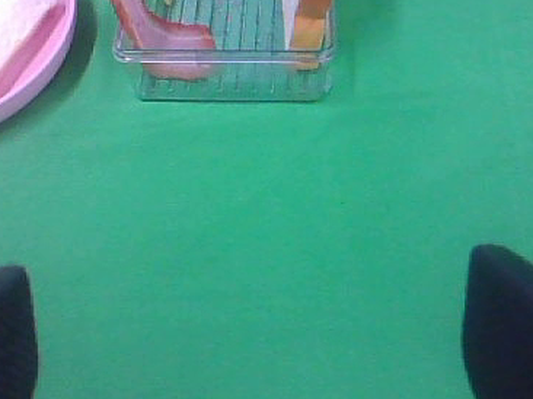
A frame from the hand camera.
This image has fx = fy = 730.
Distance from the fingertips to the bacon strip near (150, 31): 366 mm.
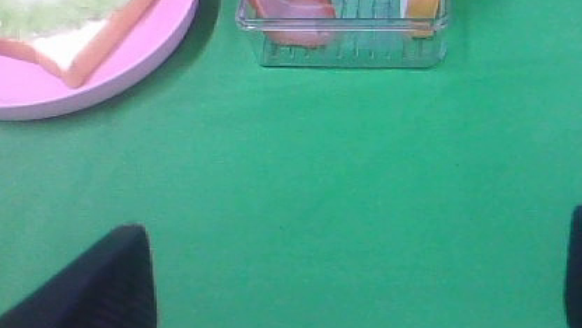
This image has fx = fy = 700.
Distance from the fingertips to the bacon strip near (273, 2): 365 mm.
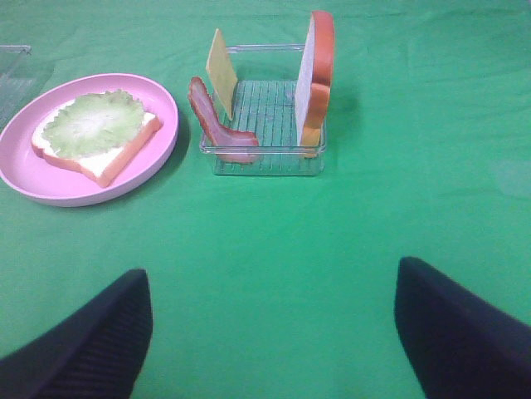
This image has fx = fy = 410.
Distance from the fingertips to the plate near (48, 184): 427 mm.
